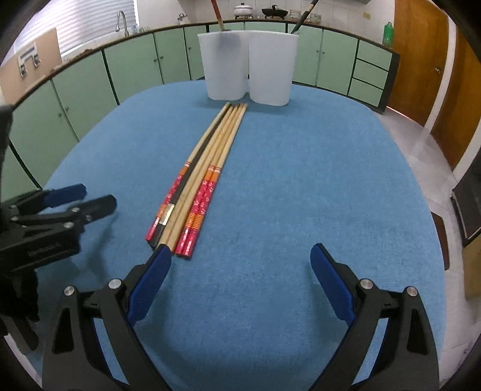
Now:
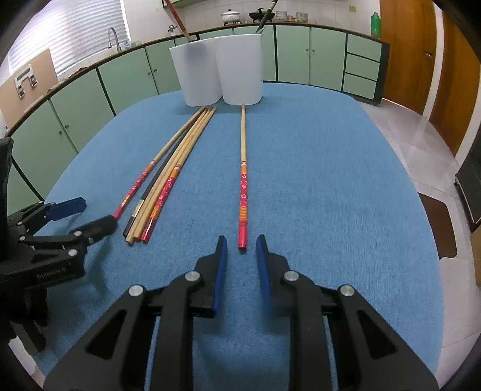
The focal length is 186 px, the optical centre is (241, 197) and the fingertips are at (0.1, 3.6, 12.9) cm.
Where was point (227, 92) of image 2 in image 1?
[256, 90]
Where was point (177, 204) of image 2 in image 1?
[216, 213]
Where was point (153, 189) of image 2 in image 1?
[184, 193]
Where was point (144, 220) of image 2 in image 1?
[179, 229]
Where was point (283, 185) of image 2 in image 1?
[326, 199]
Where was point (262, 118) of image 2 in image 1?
[294, 123]
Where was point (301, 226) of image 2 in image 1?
[345, 242]
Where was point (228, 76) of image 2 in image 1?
[259, 72]
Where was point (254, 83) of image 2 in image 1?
[285, 83]
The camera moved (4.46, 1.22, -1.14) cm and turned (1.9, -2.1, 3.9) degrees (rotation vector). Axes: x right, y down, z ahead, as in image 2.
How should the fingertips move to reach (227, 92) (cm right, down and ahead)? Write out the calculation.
Same point in image 1: (256, 90)
Lens distortion: too large to triangulate
Estimated depth ~ 27.5 cm
Right of the camera ~ -2.4 cm
Down from the camera ~ -17.6 cm
Offset = (right, down, depth) - fingertips = (-2.4, -17.6, 27.5) - (0.1, 3.6, 12.9) = (-2.5, -21.2, 14.6) cm
Is that point where the fingertips would close? no
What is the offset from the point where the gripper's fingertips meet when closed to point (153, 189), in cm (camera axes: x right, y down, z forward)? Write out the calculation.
Same point in image 1: (184, 193)
Lens distortion: too large to triangulate
Estimated depth ~ 17.1 cm
Right of the camera ~ -8.9 cm
Down from the camera ~ -0.8 cm
Offset = (right, down, depth) - fingertips = (-8.9, -0.8, 17.1) - (0.1, 3.6, 12.9) = (-9.0, -4.4, 4.2) cm
Is that point where the fingertips would close? no
